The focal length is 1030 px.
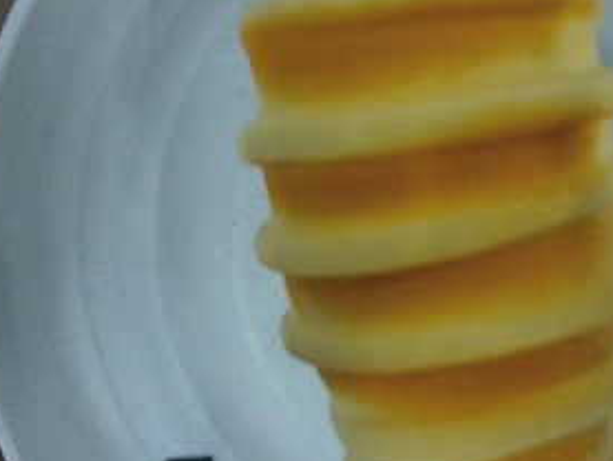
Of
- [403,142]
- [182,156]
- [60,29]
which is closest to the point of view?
[403,142]

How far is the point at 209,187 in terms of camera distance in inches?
8.08

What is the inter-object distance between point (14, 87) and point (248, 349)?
7.2 cm

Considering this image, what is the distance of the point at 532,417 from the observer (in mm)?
156

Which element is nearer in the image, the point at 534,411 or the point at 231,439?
the point at 534,411

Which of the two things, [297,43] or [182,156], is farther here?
[182,156]

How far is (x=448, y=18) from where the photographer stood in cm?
14.6

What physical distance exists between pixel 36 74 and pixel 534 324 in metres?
0.09

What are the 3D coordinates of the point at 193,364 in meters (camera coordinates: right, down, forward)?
(-0.023, 0.027, 0.216)

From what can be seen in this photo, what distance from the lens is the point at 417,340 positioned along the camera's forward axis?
0.509ft

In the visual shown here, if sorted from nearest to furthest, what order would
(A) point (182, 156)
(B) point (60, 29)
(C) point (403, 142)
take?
(C) point (403, 142) < (B) point (60, 29) < (A) point (182, 156)

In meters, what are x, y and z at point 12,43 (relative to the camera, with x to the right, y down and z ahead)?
(-0.049, -0.031, 0.174)

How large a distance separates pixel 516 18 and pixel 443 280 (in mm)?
40

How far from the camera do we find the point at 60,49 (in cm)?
18.0

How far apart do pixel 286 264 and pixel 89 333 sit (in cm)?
6.0

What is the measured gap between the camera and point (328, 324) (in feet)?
0.53

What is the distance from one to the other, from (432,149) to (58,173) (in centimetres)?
7.7

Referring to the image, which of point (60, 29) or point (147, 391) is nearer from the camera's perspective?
point (60, 29)

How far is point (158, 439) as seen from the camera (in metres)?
0.22

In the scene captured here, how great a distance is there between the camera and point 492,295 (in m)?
0.15

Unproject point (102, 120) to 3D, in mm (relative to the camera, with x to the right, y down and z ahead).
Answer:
(-37, -20, 193)

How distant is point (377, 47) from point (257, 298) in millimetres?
77

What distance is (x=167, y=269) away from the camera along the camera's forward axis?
0.21 meters
